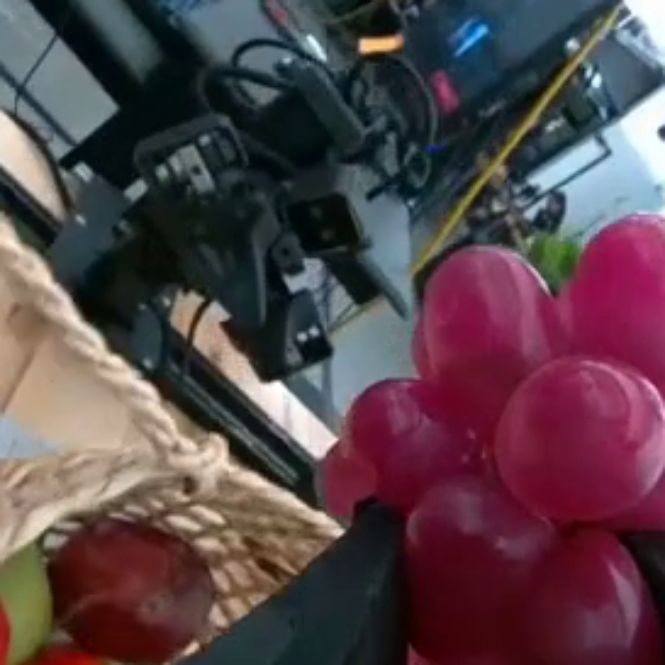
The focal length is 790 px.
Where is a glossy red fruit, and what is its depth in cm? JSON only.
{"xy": [478, 539], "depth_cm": 9.1}
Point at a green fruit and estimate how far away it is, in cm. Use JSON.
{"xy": [23, 593], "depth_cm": 37.4}
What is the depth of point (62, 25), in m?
0.87
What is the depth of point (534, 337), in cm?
10.3
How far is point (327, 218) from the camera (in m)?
0.50
